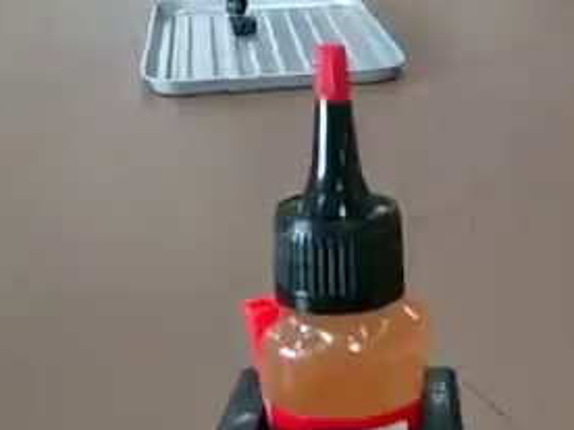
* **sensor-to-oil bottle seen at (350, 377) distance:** 0.125 metres
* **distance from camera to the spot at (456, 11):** 0.785 metres
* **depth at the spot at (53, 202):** 0.454 metres
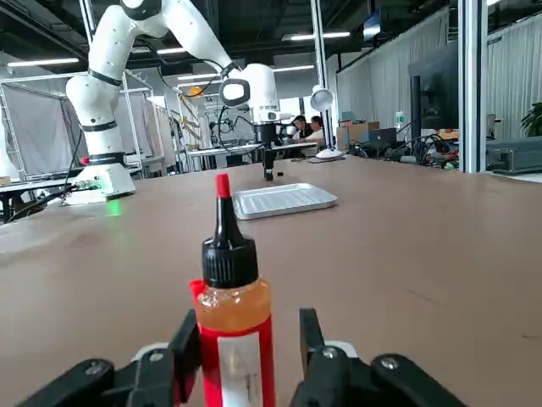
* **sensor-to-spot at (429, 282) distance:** 0.290 metres
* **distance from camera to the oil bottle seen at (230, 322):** 0.122 metres
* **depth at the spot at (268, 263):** 0.381 metres
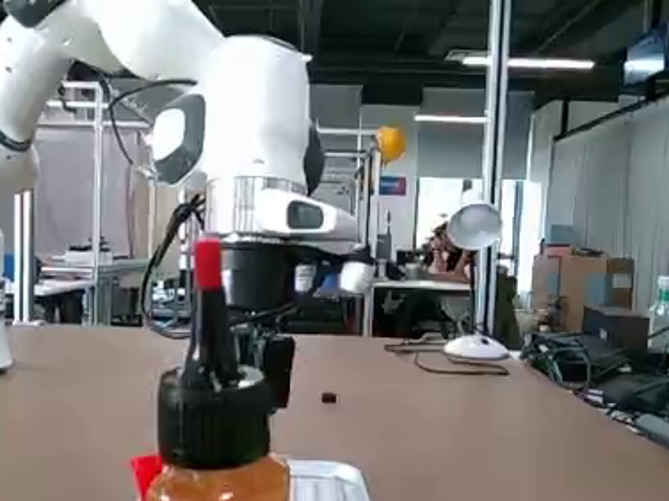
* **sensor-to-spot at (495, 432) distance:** 0.898 metres
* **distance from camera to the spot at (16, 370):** 1.104 metres
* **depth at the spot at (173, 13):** 0.756 metres
